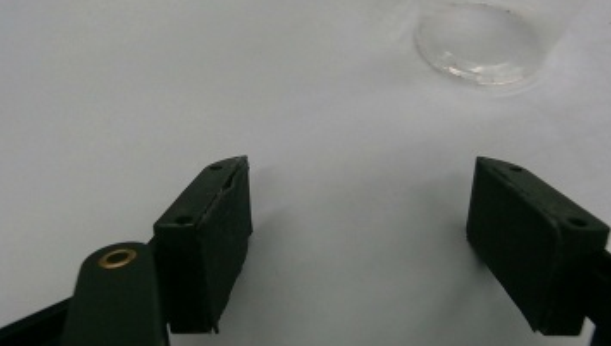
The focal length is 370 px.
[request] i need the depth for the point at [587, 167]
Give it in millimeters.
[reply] About 113 mm.
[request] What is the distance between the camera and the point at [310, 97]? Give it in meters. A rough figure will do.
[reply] About 0.14 m.
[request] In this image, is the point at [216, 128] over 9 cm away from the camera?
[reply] Yes.
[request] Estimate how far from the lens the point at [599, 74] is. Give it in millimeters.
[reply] About 131 mm.
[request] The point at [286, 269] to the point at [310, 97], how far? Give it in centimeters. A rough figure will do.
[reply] About 6 cm.
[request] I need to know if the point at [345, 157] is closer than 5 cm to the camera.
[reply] No.
